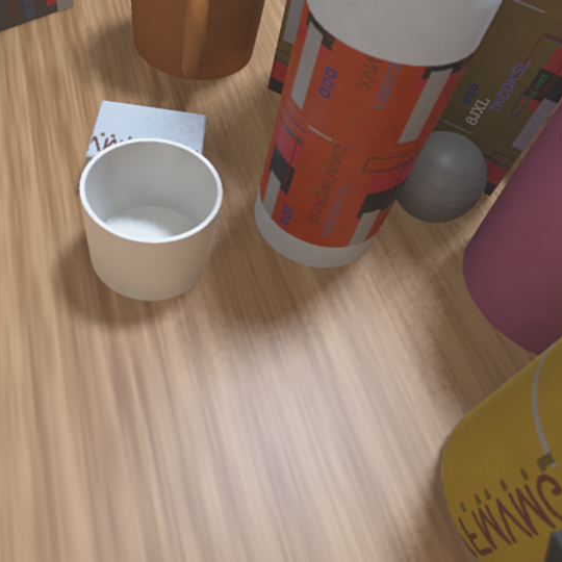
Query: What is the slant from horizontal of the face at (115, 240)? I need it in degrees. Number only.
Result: 90
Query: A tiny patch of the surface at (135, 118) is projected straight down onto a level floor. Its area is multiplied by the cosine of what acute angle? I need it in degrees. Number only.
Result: 0
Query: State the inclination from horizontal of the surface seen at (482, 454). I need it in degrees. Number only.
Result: 90
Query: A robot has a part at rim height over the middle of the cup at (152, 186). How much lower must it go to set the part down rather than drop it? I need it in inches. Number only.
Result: 1.5
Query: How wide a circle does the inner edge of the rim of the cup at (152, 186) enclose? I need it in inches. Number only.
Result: 2.0
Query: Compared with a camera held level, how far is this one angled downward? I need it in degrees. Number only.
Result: 53
